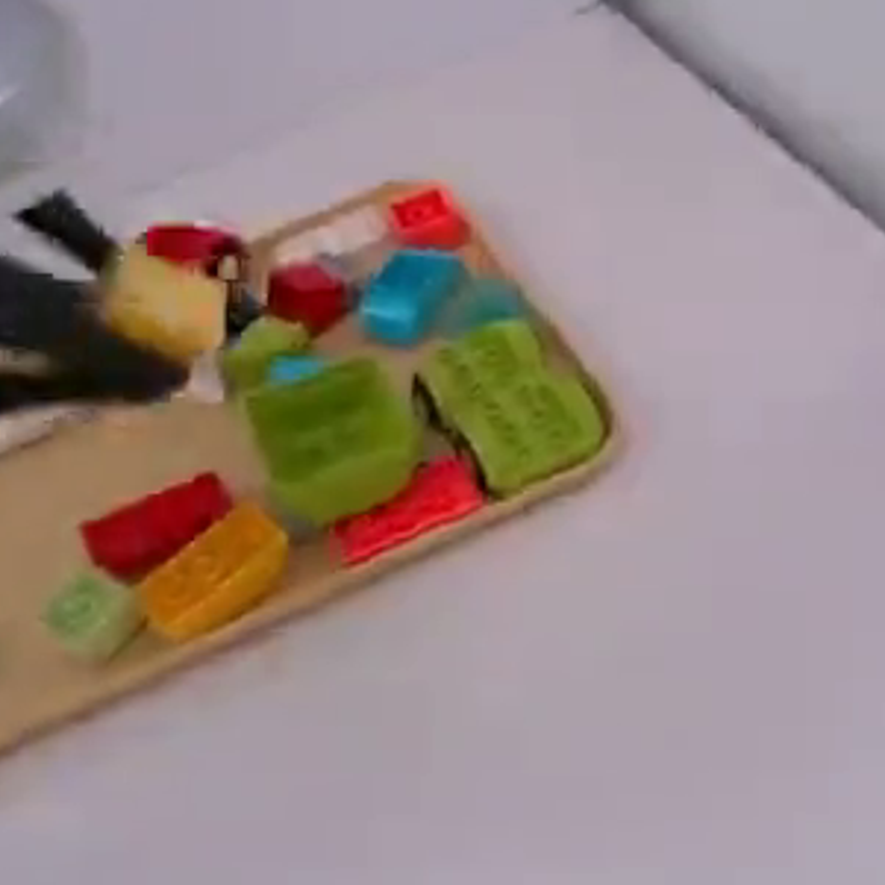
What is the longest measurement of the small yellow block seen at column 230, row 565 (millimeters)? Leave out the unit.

65

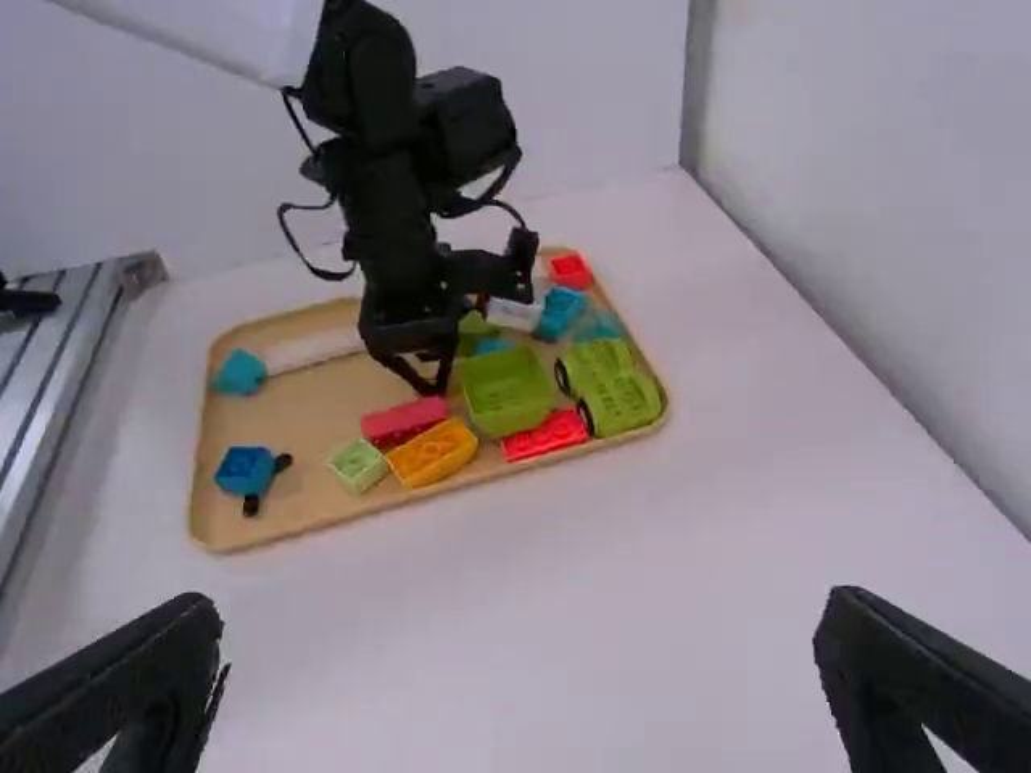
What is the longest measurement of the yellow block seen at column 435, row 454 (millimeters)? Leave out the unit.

62

